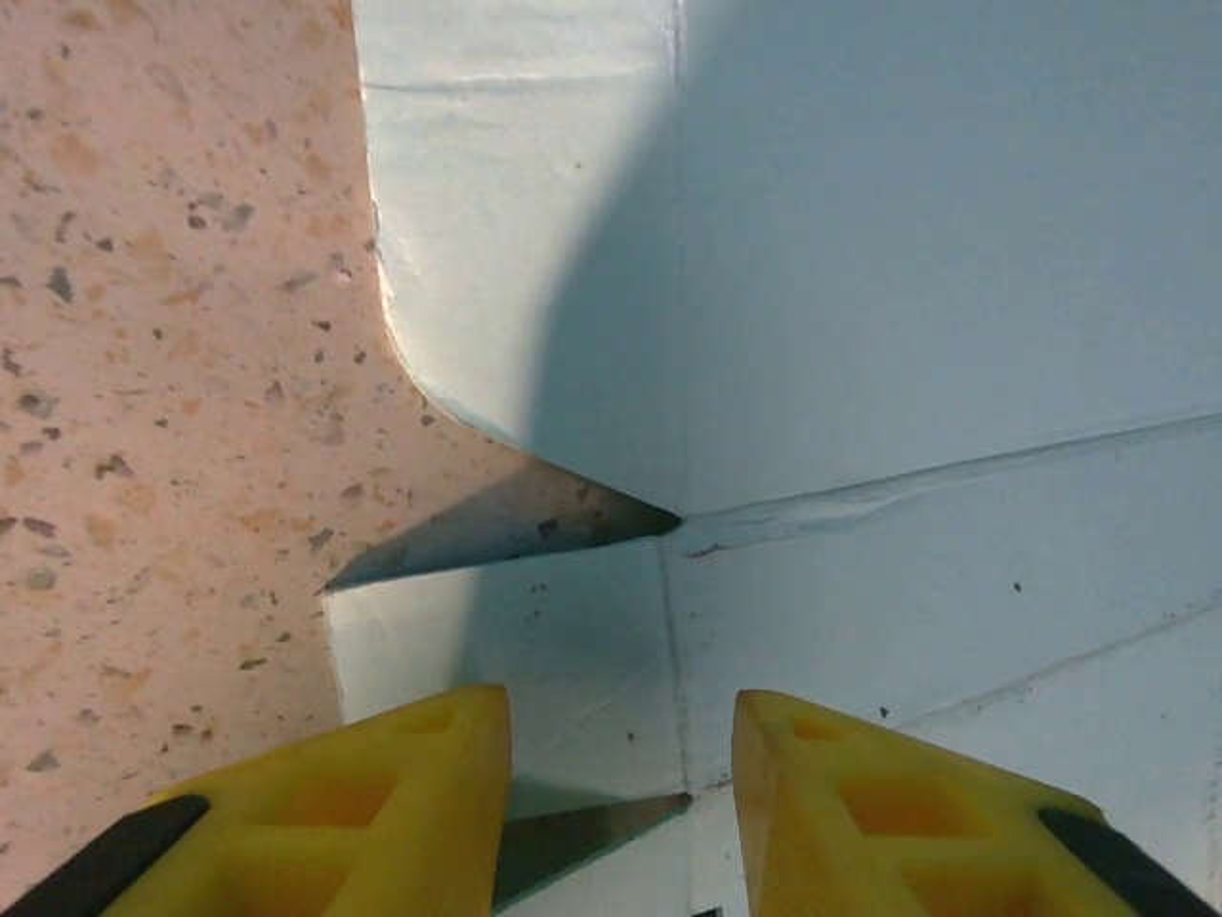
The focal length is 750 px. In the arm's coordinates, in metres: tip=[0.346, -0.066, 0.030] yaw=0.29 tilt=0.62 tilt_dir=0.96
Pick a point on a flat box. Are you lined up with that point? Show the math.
Flat box: at (919, 287)
Going straight down, the gripper lands at: (565, 683)
Offset right in the image: about 0.067 m
Offset up in the image: about 0.060 m
Image right, in the arm's axes = (cos(yaw), sin(yaw)) = (cos(0.29), sin(0.29)) = (0.958, 0.286)
Image up, in the arm's axes = (-sin(yaw), cos(yaw)) = (-0.286, 0.958)
Move = offset right * image right + offset up * image up = 0.067 * (0.958, 0.286) + 0.060 * (-0.286, 0.958) = (0.047, 0.077) m
Target = tip + move = (0.346, -0.066) + (0.047, 0.077) = (0.393, 0.011) m
Length of the move = sqrt(0.047^2 + 0.077^2) = 0.090 m
Lined up (within 0.02 m)? 0.090 >= 0.02, so no
